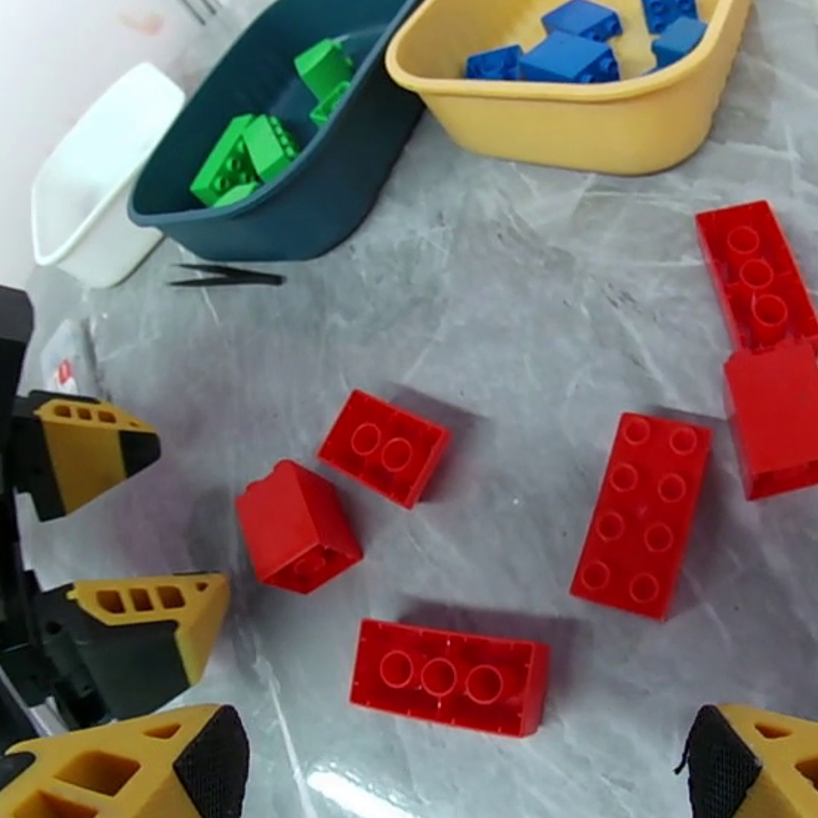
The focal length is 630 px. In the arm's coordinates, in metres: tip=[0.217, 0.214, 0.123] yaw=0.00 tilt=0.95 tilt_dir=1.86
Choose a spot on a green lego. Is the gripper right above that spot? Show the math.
Green lego: at (324, 67)
Going straight down, the gripper lands at: (599, 712)
Error right in the image: about -0.131 m
Error up in the image: about 0.376 m
Image right, in the arm's axes = (cos(yaw), sin(yaw)) = (cos(0.00), sin(0.00)) = (1.000, 0.000)
Image up, in the arm's axes = (-sin(yaw), cos(yaw)) = (0.000, 1.000)
Move = error right * image right + error up * image up = -0.131 * (1.000, 0.000) + 0.376 * (0.000, 1.000) = (-0.131, 0.376) m
Target = tip + move = (0.217, 0.214) + (-0.131, 0.376) = (0.086, 0.590) m
Distance to move = sqrt((-0.131)^2 + 0.376^2) = 0.398 m
Lined up (within 0.02 m)? 0.398 >= 0.02, so no
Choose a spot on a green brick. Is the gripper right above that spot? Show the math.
Green brick: at (269, 144)
Going straight down, the gripper lands at: (599, 712)
Error right in the image: about -0.154 m
Error up in the image: about 0.298 m
Image right, in the arm's axes = (cos(yaw), sin(yaw)) = (cos(0.00), sin(0.00)) = (1.000, 0.000)
Image up, in the arm's axes = (-sin(yaw), cos(yaw)) = (0.000, 1.000)
Move = error right * image right + error up * image up = -0.154 * (1.000, 0.000) + 0.298 * (0.000, 1.000) = (-0.154, 0.298) m
Target = tip + move = (0.217, 0.214) + (-0.154, 0.298) = (0.063, 0.512) m
Distance to move = sqrt((-0.154)^2 + 0.298^2) = 0.335 m
Lined up (within 0.02 m)? 0.335 >= 0.02, so no
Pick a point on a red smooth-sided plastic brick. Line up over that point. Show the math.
Red smooth-sided plastic brick: at (472, 681)
Going straight down, the gripper lands at: (599, 712)
Error right in the image: about -0.038 m
Error up in the image: about 0.013 m
Image right, in the arm's axes = (cos(yaw), sin(yaw)) = (cos(0.00), sin(0.00)) = (1.000, 0.000)
Image up, in the arm's axes = (-sin(yaw), cos(yaw)) = (0.000, 1.000)
Move = error right * image right + error up * image up = -0.038 * (1.000, 0.000) + 0.013 * (0.000, 1.000) = (-0.038, 0.013) m
Target = tip + move = (0.217, 0.214) + (-0.038, 0.013) = (0.179, 0.227) m
Distance to move = sqrt((-0.038)^2 + 0.013^2) = 0.040 m
Lined up before moving (within 0.02 m)? 0.040 >= 0.02, so no
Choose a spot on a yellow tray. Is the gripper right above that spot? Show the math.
Yellow tray: at (636, 126)
Going straight down, the gripper lands at: (599, 712)
Error right in the image: about 0.045 m
Error up in the image: about 0.211 m
Image right, in the arm's axes = (cos(yaw), sin(yaw)) = (cos(0.00), sin(0.00)) = (1.000, 0.000)
Image up, in the arm's axes = (-sin(yaw), cos(yaw)) = (0.000, 1.000)
Move = error right * image right + error up * image up = 0.045 * (1.000, 0.000) + 0.211 * (0.000, 1.000) = (0.045, 0.211) m
Target = tip + move = (0.217, 0.214) + (0.045, 0.211) = (0.262, 0.425) m
Distance to move = sqrt(0.045^2 + 0.211^2) = 0.216 m
Lined up (within 0.02 m)? 0.216 >= 0.02, so no
